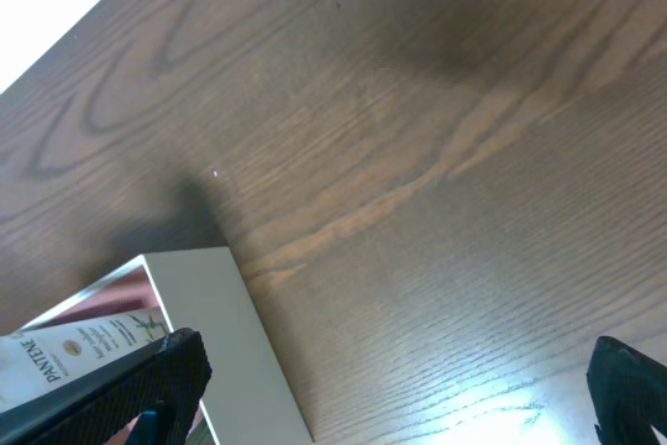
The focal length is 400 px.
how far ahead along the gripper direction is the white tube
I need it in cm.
Approximately 10.8 cm.
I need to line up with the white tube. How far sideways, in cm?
Estimate: 20.1 cm to the left.
